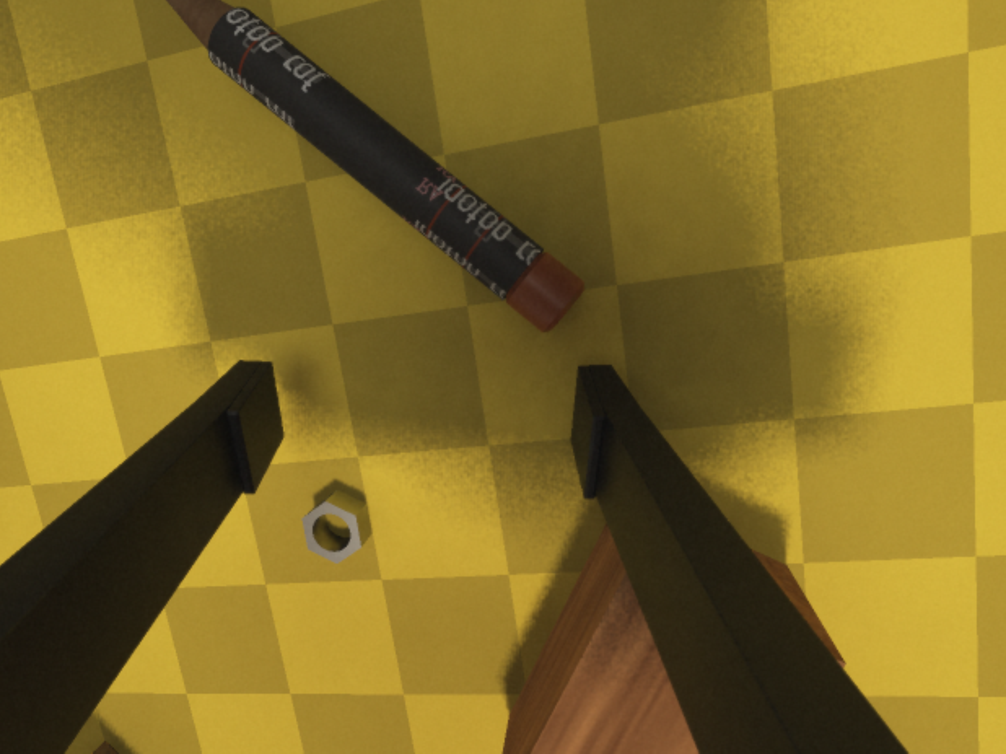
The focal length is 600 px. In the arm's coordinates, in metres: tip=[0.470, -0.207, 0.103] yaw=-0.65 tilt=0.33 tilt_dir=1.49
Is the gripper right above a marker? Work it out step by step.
Marker: pixel (376, 155)
Where the gripper would land: (440, 388)
Gap right in the image ≈ -0.009 m
Gap up in the image ≈ 0.046 m
Image right, in the arm's axes = (cos(yaw), sin(yaw)) = (cos(-0.65), sin(-0.65)) = (0.796, -0.605)
Image up, in the arm's axes = (-sin(yaw), cos(yaw)) = (0.605, 0.796)
Move = gap right * image right + gap up * image up = -0.009 * (0.796, -0.605) + 0.046 * (0.605, 0.796) = (0.021, 0.042) m
New position = tip + move = (0.470, -0.207) + (0.021, 0.042) = (0.491, -0.165) m
Distance to move = sqrt(0.021^2 + 0.042^2) = 0.047 m
Lined up (within 0.02 m)? 0.047 >= 0.02, so no
